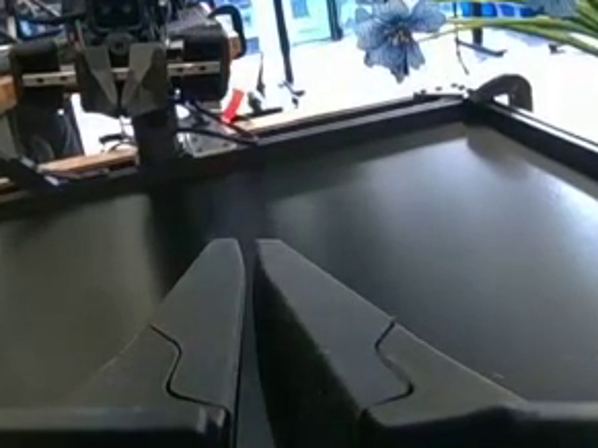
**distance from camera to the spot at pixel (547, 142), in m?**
0.692 m

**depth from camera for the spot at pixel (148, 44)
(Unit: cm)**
52.9 cm

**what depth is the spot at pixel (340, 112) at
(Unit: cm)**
86.5 cm

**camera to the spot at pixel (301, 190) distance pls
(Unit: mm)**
679 mm

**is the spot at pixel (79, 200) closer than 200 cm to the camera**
yes

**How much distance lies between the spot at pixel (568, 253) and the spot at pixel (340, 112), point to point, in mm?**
423 mm

